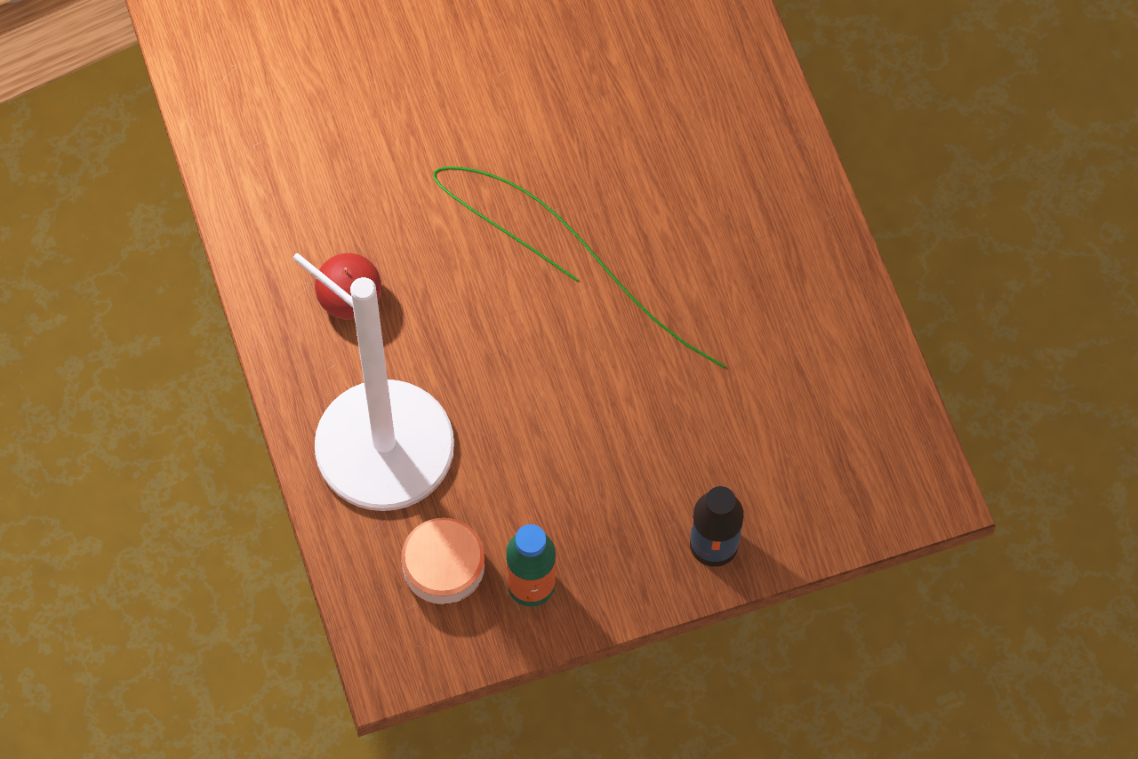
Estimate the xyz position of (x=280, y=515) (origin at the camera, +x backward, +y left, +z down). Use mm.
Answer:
(-3680, 374, 176)

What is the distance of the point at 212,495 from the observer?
12.109 feet

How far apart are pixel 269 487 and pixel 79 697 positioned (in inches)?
14.34

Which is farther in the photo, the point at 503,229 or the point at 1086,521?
the point at 1086,521

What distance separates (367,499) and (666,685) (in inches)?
30.00

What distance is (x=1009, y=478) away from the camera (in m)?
3.708

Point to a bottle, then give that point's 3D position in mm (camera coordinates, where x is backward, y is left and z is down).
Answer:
[531, 566], at (-2832, 38, 186)

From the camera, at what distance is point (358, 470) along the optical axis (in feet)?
9.747

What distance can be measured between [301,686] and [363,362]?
0.917m

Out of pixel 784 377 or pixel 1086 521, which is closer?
pixel 784 377

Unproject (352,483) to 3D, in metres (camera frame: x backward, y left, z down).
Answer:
(-2.965, 0.226, 0.108)

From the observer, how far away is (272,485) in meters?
3.697

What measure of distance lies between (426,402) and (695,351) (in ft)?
0.965

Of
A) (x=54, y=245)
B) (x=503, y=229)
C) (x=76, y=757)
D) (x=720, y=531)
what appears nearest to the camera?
(x=720, y=531)

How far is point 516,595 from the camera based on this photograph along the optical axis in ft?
9.544

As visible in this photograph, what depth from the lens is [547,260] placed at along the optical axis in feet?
10.119

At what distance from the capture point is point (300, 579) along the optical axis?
11.959 ft

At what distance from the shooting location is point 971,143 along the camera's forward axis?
3908 millimetres
